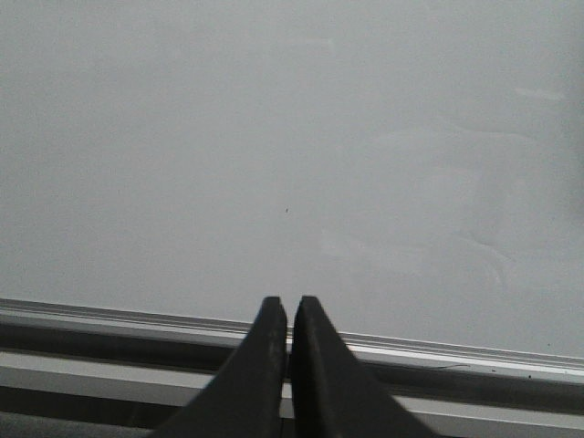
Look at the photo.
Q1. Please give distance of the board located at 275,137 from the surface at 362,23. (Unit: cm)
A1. 7.9 cm.

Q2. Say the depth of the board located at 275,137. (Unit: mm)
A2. 267 mm.

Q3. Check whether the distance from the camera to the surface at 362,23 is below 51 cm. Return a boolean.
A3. True

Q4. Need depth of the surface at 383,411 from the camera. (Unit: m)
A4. 0.067 m.

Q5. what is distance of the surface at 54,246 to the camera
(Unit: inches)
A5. 11.5 in.

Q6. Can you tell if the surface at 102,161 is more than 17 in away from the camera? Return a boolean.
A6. False

